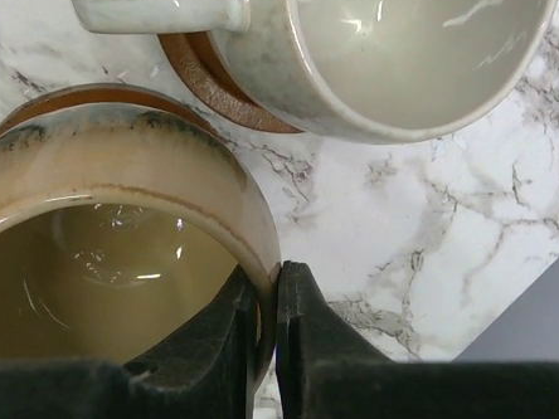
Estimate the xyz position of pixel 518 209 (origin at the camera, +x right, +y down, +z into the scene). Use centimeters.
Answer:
(13.8, 0.0, 28.1)

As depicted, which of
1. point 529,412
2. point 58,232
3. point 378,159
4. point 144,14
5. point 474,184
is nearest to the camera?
point 529,412

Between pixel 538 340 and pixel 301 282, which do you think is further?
pixel 538 340

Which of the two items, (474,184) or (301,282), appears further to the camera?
(474,184)

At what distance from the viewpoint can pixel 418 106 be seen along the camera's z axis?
146mm

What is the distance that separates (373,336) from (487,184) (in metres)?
0.11

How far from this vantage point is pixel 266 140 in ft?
0.72

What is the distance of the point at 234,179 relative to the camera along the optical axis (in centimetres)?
13.4

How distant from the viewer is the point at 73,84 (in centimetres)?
18.8

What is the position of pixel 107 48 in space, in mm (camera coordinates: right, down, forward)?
(-65, -61, 187)

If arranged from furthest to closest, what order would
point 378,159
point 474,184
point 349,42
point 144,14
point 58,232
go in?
point 474,184
point 378,159
point 349,42
point 58,232
point 144,14

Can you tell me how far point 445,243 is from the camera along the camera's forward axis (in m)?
0.28

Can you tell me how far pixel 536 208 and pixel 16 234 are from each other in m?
0.27

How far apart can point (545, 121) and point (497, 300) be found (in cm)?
11.4

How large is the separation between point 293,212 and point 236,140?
46mm

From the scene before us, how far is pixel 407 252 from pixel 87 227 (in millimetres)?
168

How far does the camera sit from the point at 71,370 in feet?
0.11

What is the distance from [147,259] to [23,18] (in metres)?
0.10

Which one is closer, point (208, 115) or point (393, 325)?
point (208, 115)

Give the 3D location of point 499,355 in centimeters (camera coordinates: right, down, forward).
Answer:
(14.8, 9.8, 32.9)

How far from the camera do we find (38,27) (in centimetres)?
17.8

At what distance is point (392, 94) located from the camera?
0.530ft

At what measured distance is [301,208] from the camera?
0.785ft
